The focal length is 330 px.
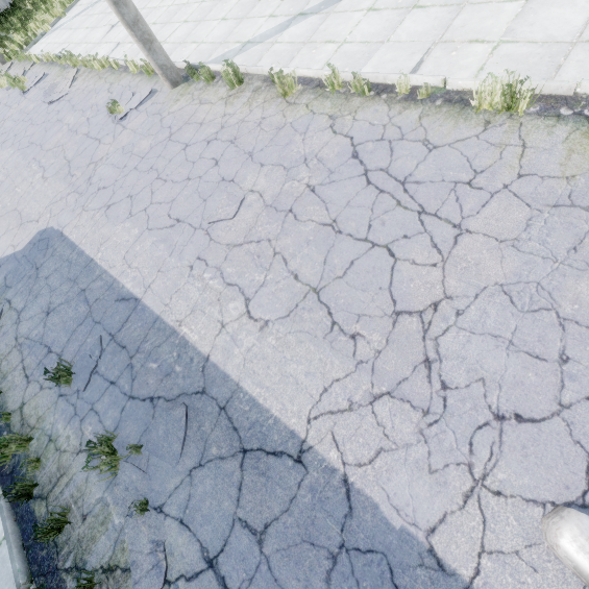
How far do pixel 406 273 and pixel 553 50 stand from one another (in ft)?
13.3

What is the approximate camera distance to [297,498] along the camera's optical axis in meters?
3.52

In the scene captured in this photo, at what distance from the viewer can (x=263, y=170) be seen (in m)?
6.02

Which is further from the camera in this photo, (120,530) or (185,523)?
(120,530)

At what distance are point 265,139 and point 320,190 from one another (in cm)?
200

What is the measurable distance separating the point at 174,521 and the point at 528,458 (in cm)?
376

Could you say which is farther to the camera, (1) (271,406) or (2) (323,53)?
(2) (323,53)

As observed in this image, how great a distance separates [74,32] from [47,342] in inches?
675

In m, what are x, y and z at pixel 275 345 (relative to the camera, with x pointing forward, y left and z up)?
(4.39, 0.25, -0.67)

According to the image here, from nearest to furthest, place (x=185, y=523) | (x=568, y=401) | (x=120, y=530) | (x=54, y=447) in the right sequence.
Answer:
1. (x=568, y=401)
2. (x=185, y=523)
3. (x=120, y=530)
4. (x=54, y=447)

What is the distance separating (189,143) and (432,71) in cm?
499

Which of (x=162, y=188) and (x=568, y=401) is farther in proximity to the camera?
(x=162, y=188)

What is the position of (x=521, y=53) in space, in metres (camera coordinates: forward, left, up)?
(5.01, -3.39, 3.60)

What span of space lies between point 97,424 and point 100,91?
11020mm

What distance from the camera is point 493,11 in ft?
18.4

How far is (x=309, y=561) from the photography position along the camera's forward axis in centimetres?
325

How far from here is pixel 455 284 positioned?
389 cm

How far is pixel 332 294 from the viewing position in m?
4.41

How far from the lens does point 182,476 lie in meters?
4.07

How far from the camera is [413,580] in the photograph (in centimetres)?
293

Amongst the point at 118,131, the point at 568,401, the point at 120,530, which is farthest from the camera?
the point at 118,131

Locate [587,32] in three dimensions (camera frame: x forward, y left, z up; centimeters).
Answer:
(474, -413, 369)

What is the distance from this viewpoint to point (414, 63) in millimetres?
5685
